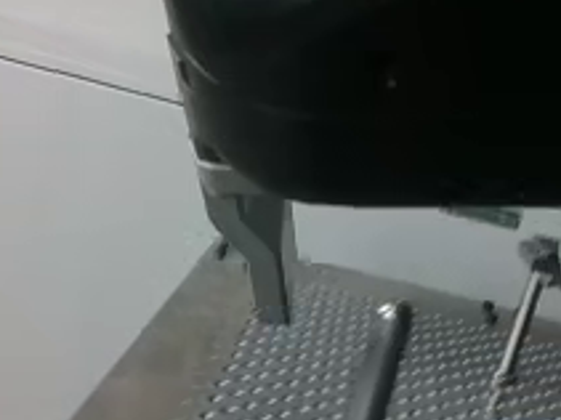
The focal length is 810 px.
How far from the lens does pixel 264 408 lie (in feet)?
1.528

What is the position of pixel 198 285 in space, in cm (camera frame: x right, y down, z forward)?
(-6.2, 5.8, 61.9)

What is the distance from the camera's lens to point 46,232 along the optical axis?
1264 millimetres

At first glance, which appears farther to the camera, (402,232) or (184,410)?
(402,232)

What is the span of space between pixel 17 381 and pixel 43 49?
1.770ft

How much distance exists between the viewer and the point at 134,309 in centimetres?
128.5

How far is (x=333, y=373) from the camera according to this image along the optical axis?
0.526 meters

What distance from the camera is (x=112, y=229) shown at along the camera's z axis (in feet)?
4.090

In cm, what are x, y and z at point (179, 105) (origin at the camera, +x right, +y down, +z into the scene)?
(-14.0, -14.7, 117.7)

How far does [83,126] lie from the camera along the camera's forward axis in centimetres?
120.5

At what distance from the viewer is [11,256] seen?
4.210ft

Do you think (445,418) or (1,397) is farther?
(1,397)

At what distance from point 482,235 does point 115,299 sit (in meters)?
0.572

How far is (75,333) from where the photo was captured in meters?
1.313

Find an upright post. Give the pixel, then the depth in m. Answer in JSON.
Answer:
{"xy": [365, 416], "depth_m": 0.243}

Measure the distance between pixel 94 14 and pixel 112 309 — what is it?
0.440 meters

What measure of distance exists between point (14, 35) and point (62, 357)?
498mm

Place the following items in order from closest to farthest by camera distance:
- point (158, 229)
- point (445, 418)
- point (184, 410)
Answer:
point (184, 410) → point (445, 418) → point (158, 229)
